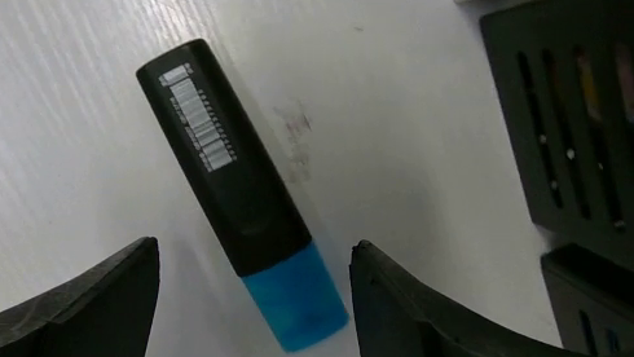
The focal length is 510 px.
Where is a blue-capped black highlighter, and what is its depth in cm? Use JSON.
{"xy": [229, 171], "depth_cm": 15.6}
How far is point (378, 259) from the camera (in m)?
0.123
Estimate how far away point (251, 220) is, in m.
0.159
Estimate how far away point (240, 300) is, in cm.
18.0
